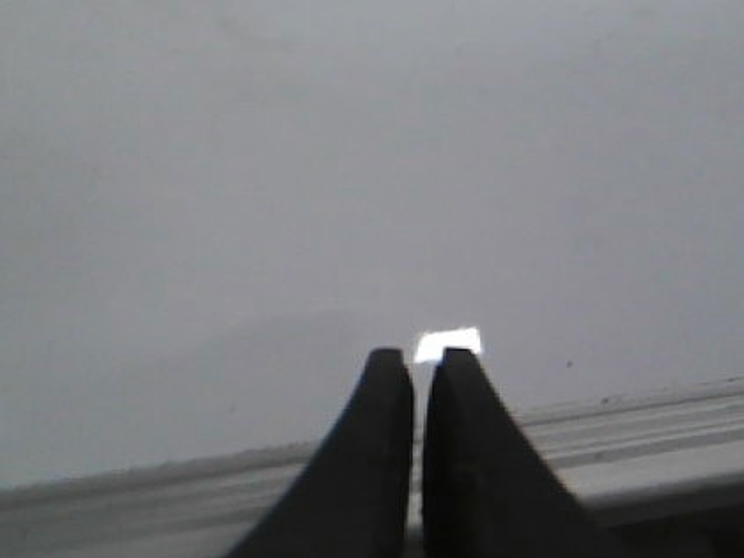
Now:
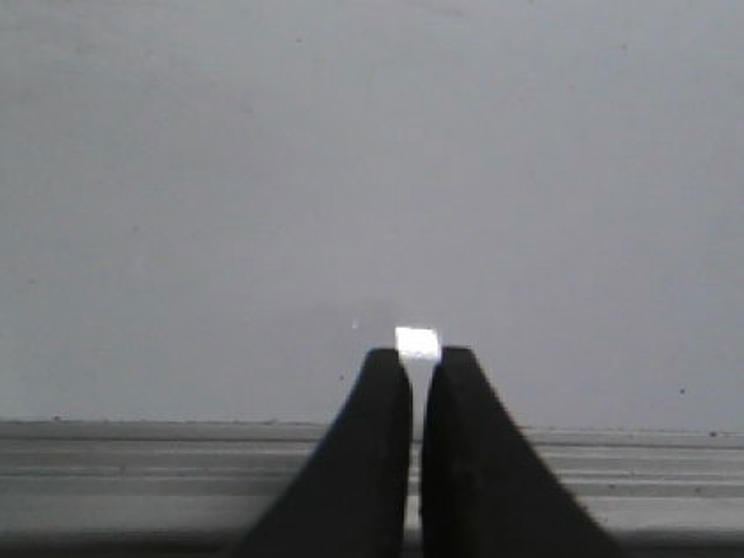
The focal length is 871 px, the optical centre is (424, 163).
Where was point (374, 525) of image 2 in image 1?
on the gripper
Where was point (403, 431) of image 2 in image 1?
on the gripper
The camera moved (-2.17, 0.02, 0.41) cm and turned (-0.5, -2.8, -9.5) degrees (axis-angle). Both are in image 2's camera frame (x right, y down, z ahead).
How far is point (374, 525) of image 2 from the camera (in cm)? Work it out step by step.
Same point in image 1: it moves with the camera, so can't triangulate
Depth by eye: about 7.4 cm
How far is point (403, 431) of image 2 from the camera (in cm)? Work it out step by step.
Same point in image 1: it moves with the camera, so can't triangulate
Depth by eye: about 9.3 cm
